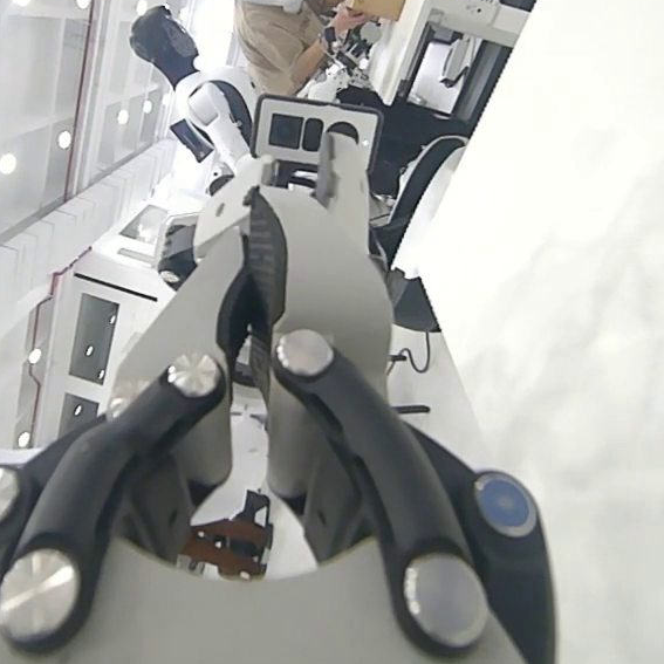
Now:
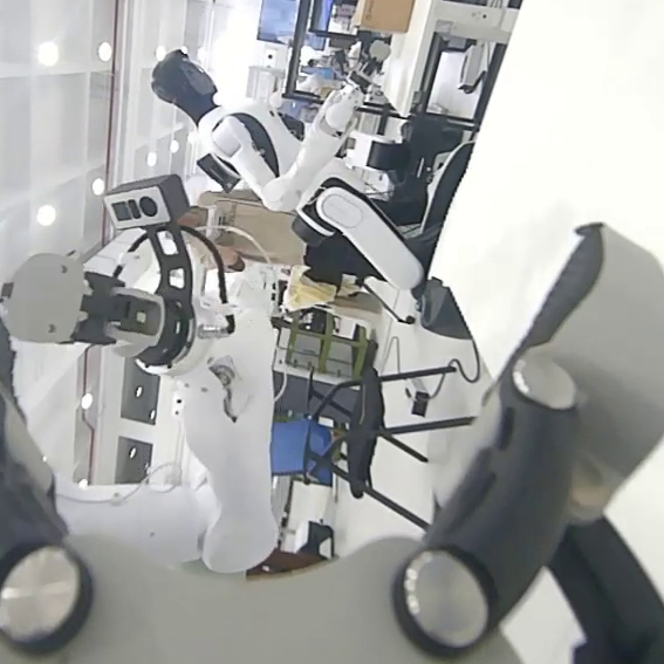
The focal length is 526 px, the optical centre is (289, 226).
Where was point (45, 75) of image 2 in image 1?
[16, 15]
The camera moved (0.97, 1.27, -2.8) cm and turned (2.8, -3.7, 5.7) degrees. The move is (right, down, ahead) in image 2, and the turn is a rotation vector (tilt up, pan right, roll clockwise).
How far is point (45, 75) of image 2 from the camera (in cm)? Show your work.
In image 1: (16, 15)
Lens distortion: small
Corrected for the turn = (16, 15) rotated by (-2.8, 3.7, -5.7) degrees = (45, 75)
Parallax in x = 45 - 45 = 0 px, too small to triangulate
Depth: about 434.5 cm
